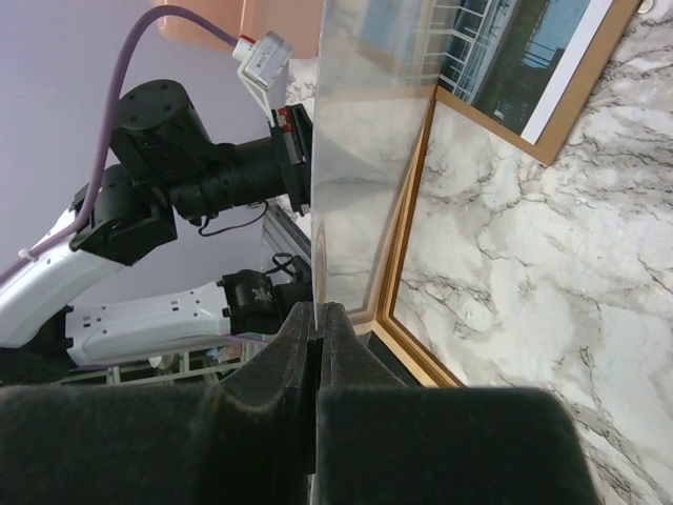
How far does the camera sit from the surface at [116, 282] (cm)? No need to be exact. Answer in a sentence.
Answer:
The depth is 81cm.
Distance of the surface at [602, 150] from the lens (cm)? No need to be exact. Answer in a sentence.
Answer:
It's 25cm away.
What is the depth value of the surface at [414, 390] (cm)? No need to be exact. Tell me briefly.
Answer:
Approximately 3cm.
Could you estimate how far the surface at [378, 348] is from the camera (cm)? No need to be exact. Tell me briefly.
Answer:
Close to 50cm.
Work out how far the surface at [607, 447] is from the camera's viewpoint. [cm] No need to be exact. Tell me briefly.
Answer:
26cm or so.
